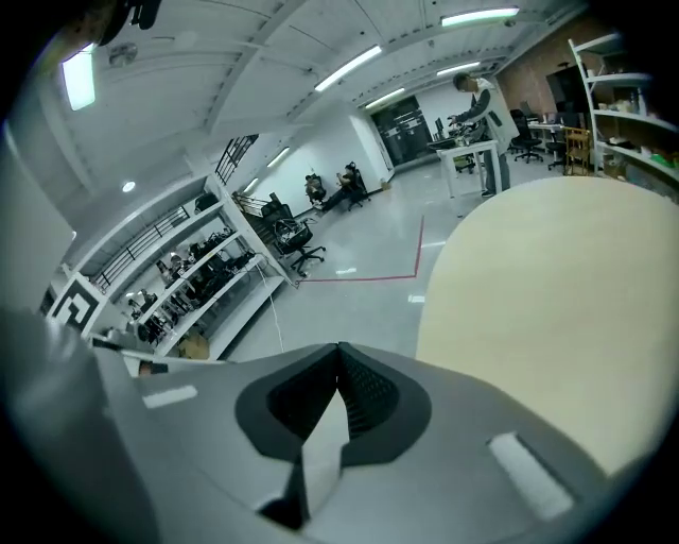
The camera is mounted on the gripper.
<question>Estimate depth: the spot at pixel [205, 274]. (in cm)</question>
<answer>175.3cm</answer>
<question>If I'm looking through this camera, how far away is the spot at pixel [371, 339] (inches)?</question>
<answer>40.4in</answer>
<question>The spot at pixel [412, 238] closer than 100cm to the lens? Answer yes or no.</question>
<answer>no</answer>
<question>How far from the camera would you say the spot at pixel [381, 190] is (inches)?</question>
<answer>179.4in</answer>
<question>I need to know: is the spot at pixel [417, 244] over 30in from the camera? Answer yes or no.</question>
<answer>yes</answer>
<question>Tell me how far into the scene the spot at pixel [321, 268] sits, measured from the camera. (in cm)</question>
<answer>224.4cm</answer>
